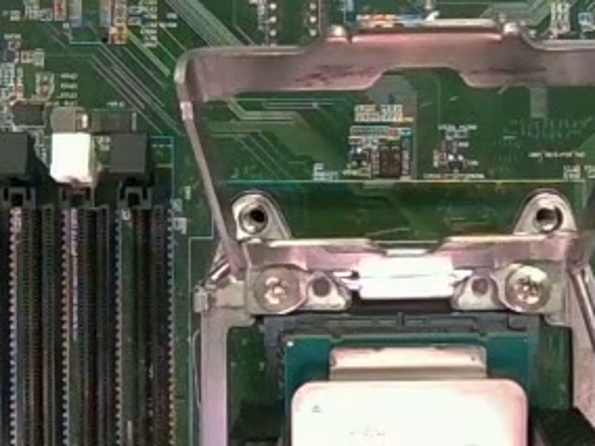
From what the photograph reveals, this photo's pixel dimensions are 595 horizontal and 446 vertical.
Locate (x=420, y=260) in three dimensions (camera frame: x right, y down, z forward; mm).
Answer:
(23, 7, 157)

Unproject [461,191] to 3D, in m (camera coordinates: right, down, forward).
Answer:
(0.032, -0.006, 0.159)

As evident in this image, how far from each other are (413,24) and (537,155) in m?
0.035

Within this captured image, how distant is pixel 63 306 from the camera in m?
0.165

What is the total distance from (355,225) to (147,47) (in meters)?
0.053

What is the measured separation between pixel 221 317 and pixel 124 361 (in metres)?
0.020

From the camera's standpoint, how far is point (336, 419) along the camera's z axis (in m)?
0.147

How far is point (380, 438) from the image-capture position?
146 millimetres

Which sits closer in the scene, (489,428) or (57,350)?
(489,428)

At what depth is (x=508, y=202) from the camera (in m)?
0.159

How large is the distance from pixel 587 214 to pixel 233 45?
0.076m

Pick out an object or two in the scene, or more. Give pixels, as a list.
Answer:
- shiny steel load plate (417, 59)

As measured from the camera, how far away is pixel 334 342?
15.6 cm

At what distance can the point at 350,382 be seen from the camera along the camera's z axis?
150mm

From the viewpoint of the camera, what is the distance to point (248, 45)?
15.8 cm

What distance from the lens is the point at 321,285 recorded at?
160 millimetres
